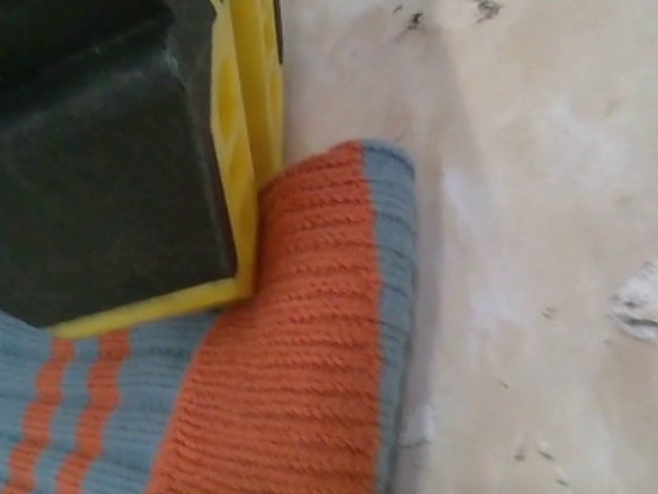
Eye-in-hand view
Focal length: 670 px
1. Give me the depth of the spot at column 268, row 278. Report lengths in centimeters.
11.6 centimetres
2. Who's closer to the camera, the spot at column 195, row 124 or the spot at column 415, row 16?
the spot at column 195, row 124
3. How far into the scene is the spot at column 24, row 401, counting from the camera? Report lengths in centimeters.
15.7 centimetres
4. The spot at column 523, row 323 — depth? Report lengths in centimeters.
10.7 centimetres
